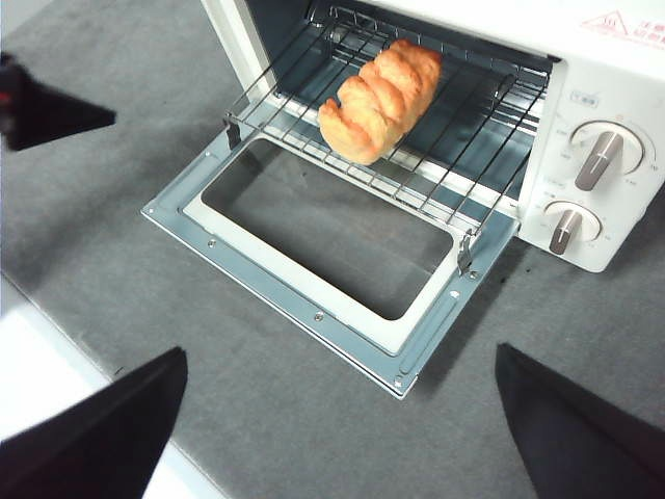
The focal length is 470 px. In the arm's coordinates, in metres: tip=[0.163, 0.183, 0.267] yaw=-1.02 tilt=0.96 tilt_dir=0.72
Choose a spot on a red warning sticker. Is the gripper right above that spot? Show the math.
Red warning sticker: at (613, 25)
Going straight down, the gripper lands at: (421, 479)
Error right in the image ≈ 0.121 m
Error up in the image ≈ 0.170 m
Image right, in the arm's axes = (cos(yaw), sin(yaw)) = (cos(-1.02), sin(-1.02)) = (0.523, -0.852)
Image up, in the arm's axes = (-sin(yaw), cos(yaw)) = (0.852, 0.523)
Move = error right × image right + error up × image up = 0.121 × (0.523, -0.852) + 0.170 × (0.852, 0.523) = (0.208, -0.014) m
Goal = tip + move = (0.163, 0.183) + (0.208, -0.014) = (0.371, 0.169) m
Length of the move = √(0.208² + (-0.014)²) = 0.208 m
Lined up (within 0.02 m)? 0.208 ≥ 0.02, so no
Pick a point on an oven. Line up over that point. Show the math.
Oven: at (368, 281)
Going straight down, the gripper lands at: (421, 479)
Error right in the image ≈ -0.033 m
Error up in the image ≈ 0.156 m
Image right, in the arm's axes = (cos(yaw), sin(yaw)) = (cos(-1.02), sin(-1.02)) = (0.523, -0.852)
Image up, in the arm's axes = (-sin(yaw), cos(yaw)) = (0.852, 0.523)
Move = error right × image right + error up × image up = -0.033 × (0.523, -0.852) + 0.156 × (0.852, 0.523) = (0.116, 0.110) m
Goal = tip + move = (0.163, 0.183) + (0.116, 0.110) = (0.279, 0.293) m
Length of the move = √(0.116² + 0.110²) = 0.160 m
Lined up to begin with (within 0.02 m)? 0.160 ≥ 0.02, so no
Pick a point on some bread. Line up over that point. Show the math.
Bread: at (384, 99)
Going straight down, the gripper lands at: (421, 479)
Error right in the image ≈ 0.003 m
Error up in the image ≈ 0.234 m
Image right, in the arm's axes = (cos(yaw), sin(yaw)) = (cos(-1.02), sin(-1.02)) = (0.523, -0.852)
Image up, in the arm's axes = (-sin(yaw), cos(yaw)) = (0.852, 0.523)
Move = error right × image right + error up × image up = 0.003 × (0.523, -0.852) + 0.234 × (0.852, 0.523) = (0.201, 0.120) m
Goal = tip + move = (0.163, 0.183) + (0.201, 0.120) = (0.364, 0.303) m
Length of the move = √(0.201² + 0.120²) = 0.234 m
Lined up to begin with (within 0.02 m)? 0.234 ≥ 0.02, so no
